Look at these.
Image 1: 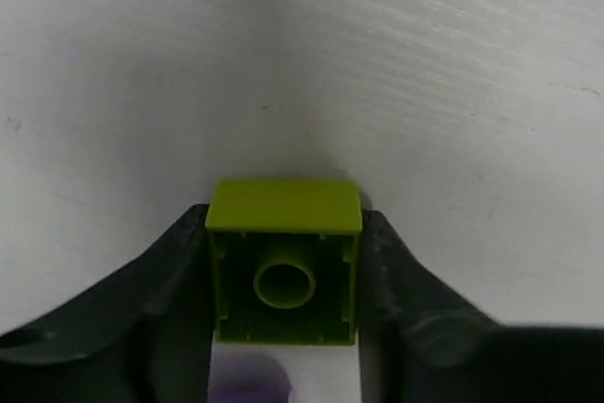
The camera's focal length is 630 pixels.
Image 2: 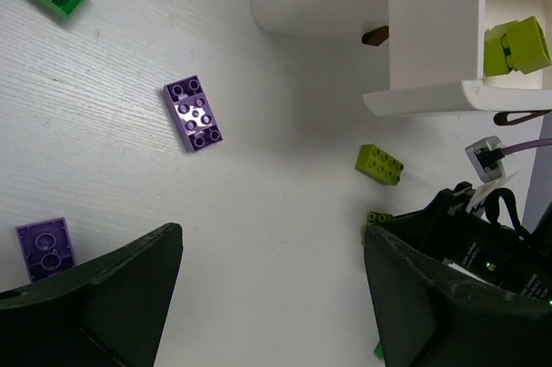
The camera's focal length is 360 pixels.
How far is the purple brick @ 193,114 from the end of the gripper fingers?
Looks like 20.8 cm.
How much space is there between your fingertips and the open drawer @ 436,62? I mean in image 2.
The gap is 15.5 cm.
